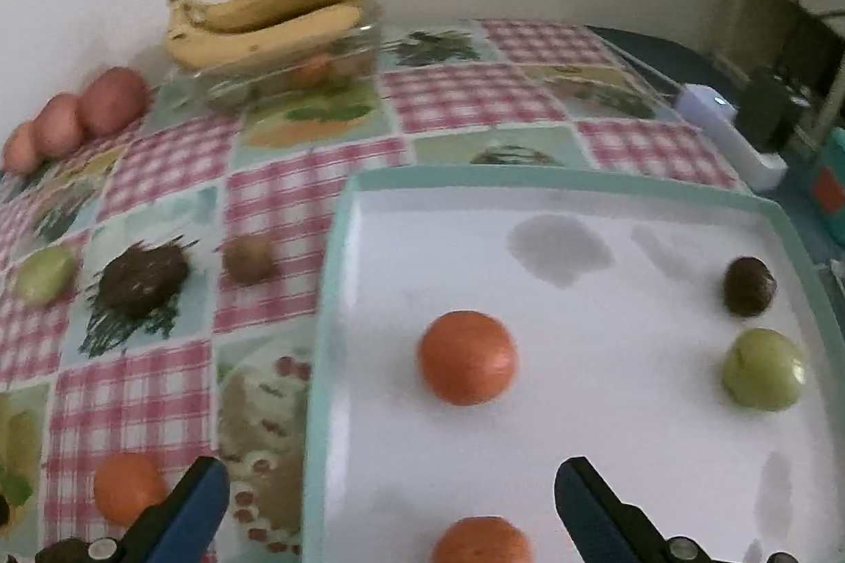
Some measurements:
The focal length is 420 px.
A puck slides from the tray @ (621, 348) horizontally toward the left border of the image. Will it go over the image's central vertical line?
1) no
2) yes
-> 2)
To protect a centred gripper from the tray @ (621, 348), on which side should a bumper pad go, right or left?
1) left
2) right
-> 2)
